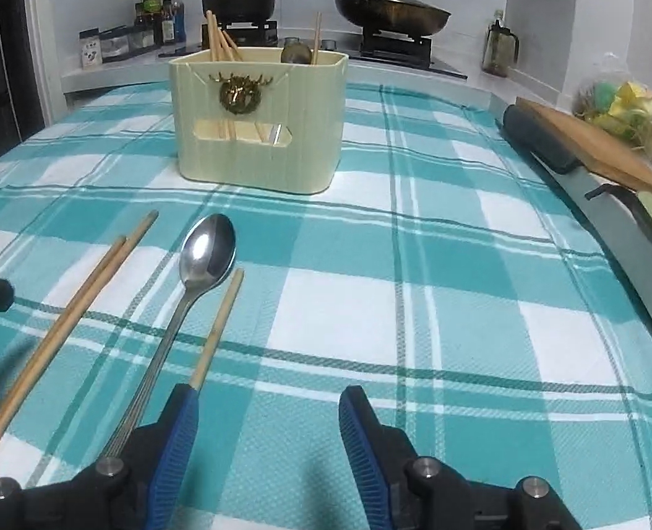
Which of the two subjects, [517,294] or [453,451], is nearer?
[453,451]

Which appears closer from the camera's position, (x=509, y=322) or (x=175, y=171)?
(x=509, y=322)

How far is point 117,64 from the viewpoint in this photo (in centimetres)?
75.2

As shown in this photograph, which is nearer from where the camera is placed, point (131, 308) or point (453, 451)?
point (453, 451)

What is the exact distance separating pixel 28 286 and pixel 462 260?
13.46 inches

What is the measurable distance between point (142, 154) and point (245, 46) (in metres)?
0.635

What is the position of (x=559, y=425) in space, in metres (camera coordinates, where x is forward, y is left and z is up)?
(0.181, -0.144, -0.090)

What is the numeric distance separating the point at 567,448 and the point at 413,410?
0.334 ft

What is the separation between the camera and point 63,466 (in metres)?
0.131

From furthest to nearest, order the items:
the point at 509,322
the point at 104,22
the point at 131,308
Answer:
the point at 104,22
the point at 509,322
the point at 131,308

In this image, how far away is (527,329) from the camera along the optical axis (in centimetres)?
24.2

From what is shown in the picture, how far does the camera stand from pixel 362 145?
473mm

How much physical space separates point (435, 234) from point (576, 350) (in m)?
0.154

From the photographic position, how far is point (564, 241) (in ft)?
1.135

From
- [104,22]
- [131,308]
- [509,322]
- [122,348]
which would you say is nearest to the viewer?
[122,348]

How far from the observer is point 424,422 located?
0.595ft

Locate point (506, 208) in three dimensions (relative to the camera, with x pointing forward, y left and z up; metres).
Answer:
(0.380, -0.199, 0.063)

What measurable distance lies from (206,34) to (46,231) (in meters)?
0.821

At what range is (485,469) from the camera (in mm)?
160

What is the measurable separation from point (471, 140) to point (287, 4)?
0.932 meters

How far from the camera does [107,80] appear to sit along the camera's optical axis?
0.721 m

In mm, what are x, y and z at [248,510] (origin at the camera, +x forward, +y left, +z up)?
(136, 30, -105)

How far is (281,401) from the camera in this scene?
0.183 m
